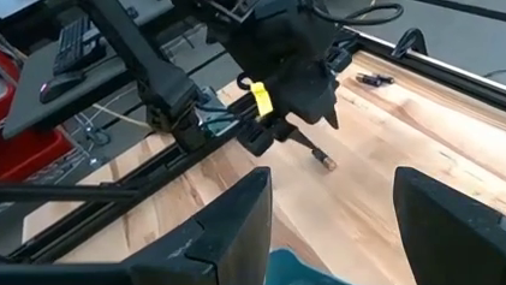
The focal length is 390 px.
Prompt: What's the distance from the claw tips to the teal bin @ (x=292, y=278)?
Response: Distance is 38.0 cm.

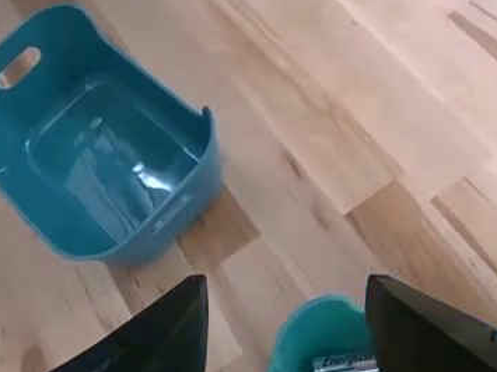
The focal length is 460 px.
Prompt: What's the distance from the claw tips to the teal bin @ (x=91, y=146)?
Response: Distance is 23.4 cm.

